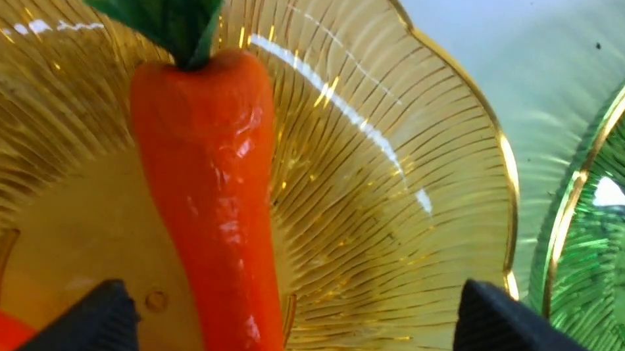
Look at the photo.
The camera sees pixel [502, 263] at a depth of 21.4 cm.
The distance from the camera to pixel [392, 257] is 21.1 cm.
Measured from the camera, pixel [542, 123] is 23.2 cm away.
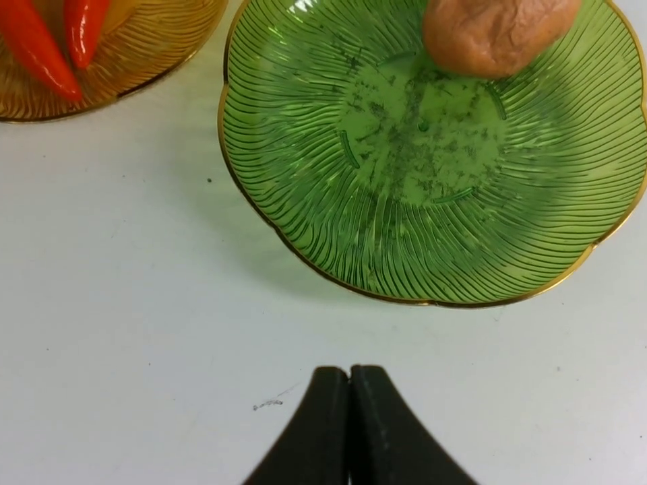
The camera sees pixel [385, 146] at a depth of 39.0 cm.
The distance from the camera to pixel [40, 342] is 35.4 cm.
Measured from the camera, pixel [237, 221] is 37.6 cm away.
